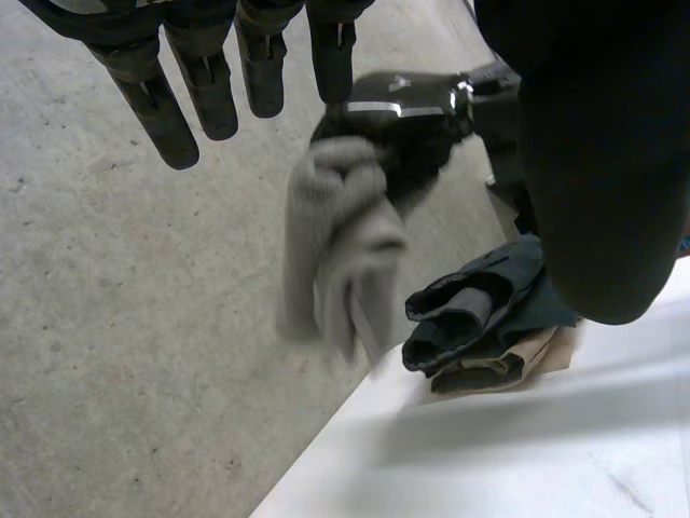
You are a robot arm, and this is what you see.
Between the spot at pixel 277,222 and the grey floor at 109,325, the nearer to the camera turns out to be the grey floor at 109,325.
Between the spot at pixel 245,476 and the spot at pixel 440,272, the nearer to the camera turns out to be the spot at pixel 245,476.
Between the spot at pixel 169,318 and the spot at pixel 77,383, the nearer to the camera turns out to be the spot at pixel 77,383.
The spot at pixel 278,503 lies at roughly sixty-one centimetres from the camera.
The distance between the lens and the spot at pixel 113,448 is fifty-four centimetres.
